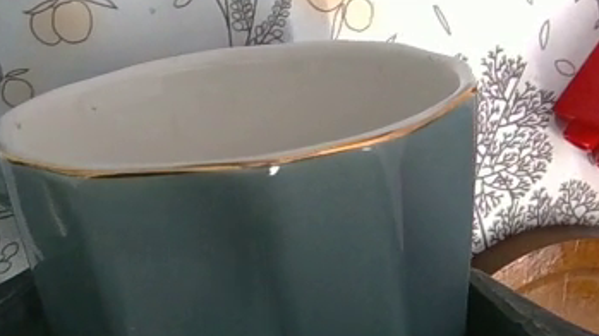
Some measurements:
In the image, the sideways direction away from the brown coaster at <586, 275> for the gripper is left.
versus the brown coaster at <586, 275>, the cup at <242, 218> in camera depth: closer
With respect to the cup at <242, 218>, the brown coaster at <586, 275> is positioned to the right in the frame.
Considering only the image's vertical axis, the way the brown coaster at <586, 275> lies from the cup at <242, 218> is down.
